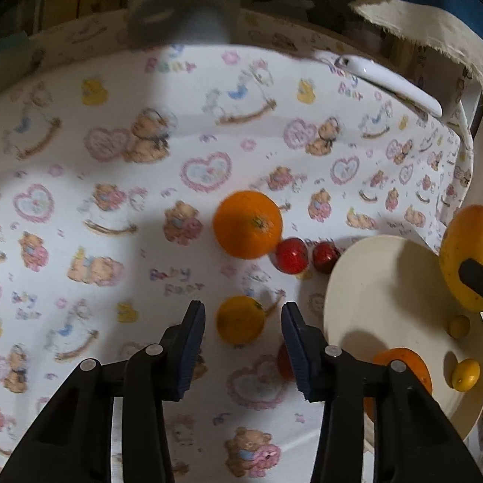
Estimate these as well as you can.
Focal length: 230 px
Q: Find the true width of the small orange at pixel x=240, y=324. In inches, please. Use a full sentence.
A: A gripper closing on the small orange at pixel x=240, y=324 needs an opening of about 1.1 inches.
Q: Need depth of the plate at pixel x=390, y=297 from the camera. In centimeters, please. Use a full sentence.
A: From the lens, the plate at pixel x=390, y=297 is about 15.5 centimeters away.
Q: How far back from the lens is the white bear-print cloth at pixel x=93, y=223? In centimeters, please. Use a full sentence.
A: The z-distance from the camera to the white bear-print cloth at pixel x=93, y=223 is 14.3 centimeters.
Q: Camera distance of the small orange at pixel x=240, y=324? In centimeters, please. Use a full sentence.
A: The small orange at pixel x=240, y=324 has a depth from the camera of 11.9 centimeters.
